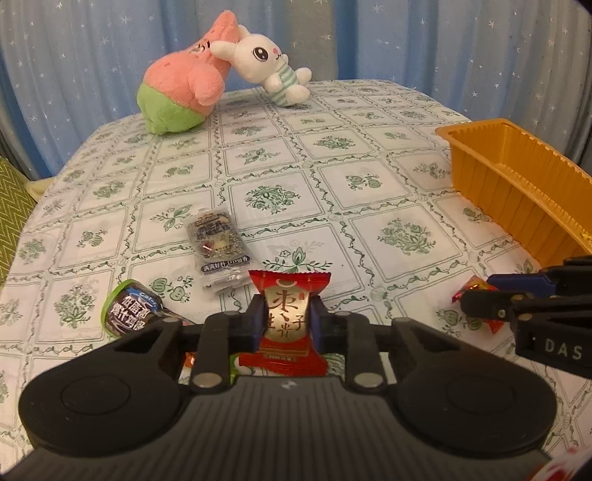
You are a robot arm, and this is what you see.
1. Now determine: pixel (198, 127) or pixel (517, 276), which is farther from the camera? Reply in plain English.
Pixel (198, 127), by depth.
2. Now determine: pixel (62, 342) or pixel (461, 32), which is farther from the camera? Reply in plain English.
Pixel (461, 32), by depth.
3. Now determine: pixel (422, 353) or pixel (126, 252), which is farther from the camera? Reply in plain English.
Pixel (126, 252), by depth.
